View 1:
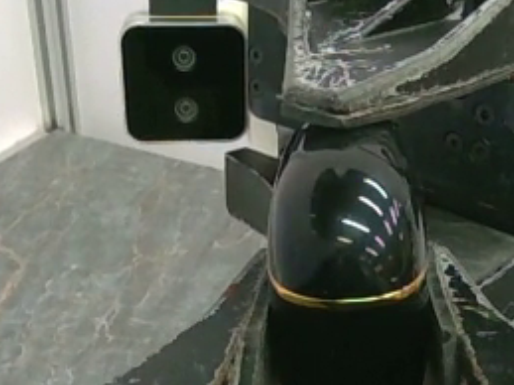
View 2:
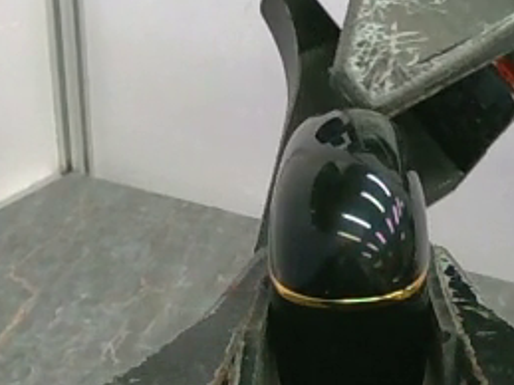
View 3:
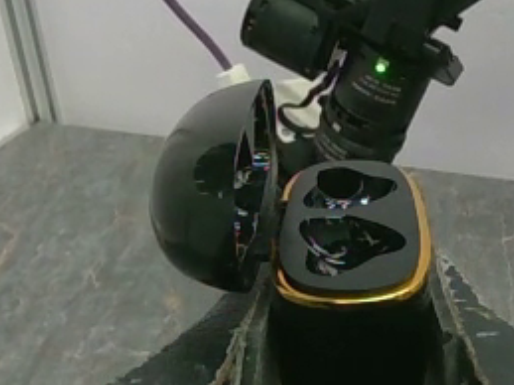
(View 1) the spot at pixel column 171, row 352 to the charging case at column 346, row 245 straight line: 0.031 meters
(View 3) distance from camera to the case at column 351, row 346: 0.107 meters
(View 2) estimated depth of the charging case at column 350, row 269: 0.115 meters
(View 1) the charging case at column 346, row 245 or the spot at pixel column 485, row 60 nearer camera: The charging case at column 346, row 245
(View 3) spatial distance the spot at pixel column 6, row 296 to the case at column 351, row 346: 0.610 meters
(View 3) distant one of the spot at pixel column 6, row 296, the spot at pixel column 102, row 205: The spot at pixel column 102, row 205
